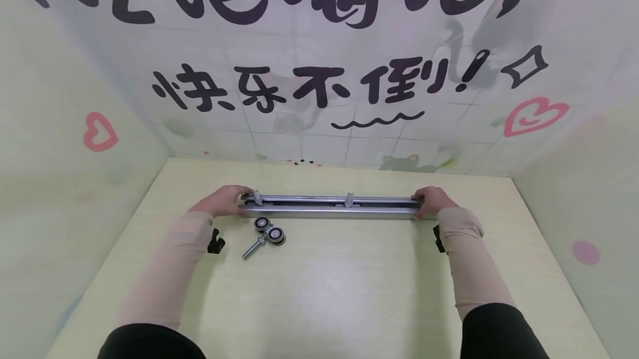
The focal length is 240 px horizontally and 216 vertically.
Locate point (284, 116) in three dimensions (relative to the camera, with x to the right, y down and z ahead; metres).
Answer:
(-0.098, -0.151, 0.533)

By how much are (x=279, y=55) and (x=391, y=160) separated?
0.399 m

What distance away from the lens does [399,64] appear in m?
0.415

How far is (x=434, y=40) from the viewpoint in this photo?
38.9cm

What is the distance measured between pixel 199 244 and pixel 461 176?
0.671 meters

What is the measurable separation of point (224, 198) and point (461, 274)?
0.420 m

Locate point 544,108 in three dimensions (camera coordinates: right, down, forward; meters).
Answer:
(0.455, -0.162, 0.501)

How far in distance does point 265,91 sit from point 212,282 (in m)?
0.438

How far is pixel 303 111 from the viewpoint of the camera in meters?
0.518

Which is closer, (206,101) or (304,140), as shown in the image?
(206,101)

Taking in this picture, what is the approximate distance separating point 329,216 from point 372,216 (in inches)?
4.14

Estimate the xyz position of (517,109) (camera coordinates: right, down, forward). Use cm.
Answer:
(39.9, -16.1, 50.5)

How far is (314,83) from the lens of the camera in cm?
45.3

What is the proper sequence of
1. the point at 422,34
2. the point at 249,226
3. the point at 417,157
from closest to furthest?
1. the point at 422,34
2. the point at 249,226
3. the point at 417,157

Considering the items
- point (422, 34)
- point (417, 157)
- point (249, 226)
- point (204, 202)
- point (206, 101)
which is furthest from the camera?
point (417, 157)

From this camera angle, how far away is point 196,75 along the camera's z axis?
17.62 inches

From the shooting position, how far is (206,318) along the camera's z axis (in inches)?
17.61

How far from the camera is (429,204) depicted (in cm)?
52.8

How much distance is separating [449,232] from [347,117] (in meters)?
0.322

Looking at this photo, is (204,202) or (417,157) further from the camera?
(417,157)

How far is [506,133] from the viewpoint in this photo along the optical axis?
0.562 meters

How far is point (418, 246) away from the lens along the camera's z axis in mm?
571
